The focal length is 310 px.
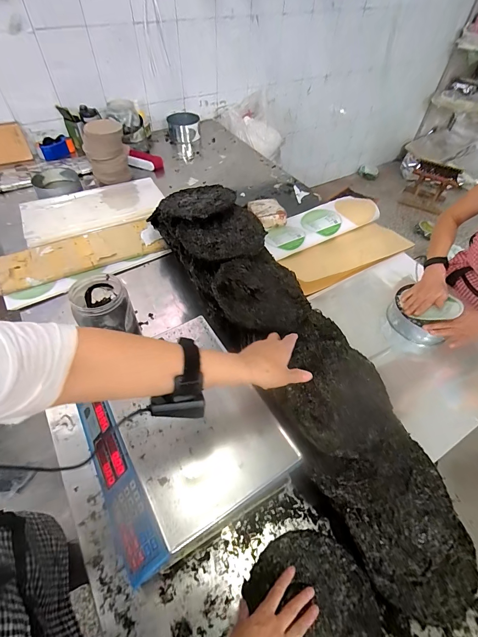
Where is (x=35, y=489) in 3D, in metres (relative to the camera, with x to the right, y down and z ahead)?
(-0.676, 0.570, 1.026)

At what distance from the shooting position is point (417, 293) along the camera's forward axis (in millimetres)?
877

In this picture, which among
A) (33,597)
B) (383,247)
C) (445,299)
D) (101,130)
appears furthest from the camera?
(101,130)

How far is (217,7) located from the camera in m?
1.491

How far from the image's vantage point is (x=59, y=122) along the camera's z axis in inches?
53.98

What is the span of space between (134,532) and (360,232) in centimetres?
112.3

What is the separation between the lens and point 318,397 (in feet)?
1.667

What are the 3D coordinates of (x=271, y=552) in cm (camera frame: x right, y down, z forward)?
(5.4, 39.6, 52.1)

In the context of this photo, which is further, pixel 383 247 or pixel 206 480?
pixel 383 247

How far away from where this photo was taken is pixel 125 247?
1.024 m

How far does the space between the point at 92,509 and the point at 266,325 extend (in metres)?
0.487

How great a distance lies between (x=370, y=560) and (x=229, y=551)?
0.788ft

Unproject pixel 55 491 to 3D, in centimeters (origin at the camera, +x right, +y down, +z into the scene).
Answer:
(-62.6, 58.9, 104.9)

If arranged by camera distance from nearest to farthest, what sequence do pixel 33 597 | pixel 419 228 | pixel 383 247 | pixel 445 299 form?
pixel 33 597
pixel 445 299
pixel 383 247
pixel 419 228

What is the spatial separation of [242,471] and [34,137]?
1660mm

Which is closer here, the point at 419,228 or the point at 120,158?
the point at 120,158

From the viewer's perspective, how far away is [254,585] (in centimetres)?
50.1

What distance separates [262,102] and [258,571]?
2.363m

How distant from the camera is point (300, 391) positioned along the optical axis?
504 millimetres

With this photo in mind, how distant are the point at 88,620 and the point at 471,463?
48.41 inches

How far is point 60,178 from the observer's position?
4.299ft

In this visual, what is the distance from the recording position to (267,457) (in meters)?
0.483

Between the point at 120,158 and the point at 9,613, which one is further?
the point at 120,158
